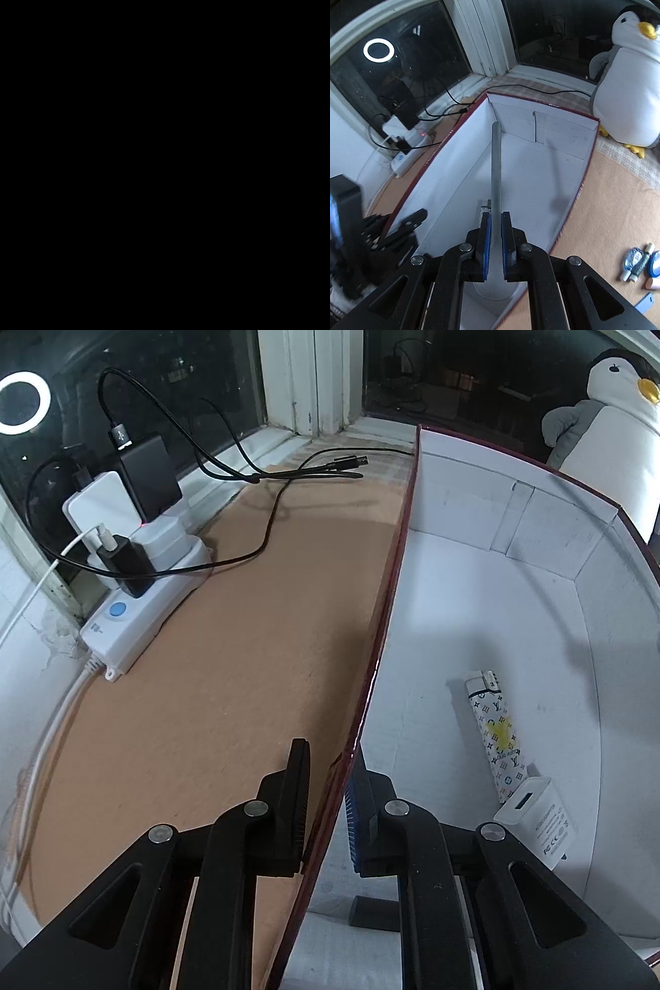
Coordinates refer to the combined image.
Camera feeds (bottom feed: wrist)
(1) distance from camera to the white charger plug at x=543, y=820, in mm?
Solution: Approx. 113mm
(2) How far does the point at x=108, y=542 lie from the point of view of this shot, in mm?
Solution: Approx. 156mm
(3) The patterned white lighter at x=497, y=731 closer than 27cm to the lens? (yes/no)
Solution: Yes
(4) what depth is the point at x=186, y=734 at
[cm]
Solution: Approx. 17.0cm
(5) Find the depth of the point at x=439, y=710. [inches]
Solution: Approx. 6.9in
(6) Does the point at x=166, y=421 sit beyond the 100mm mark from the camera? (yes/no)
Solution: Yes
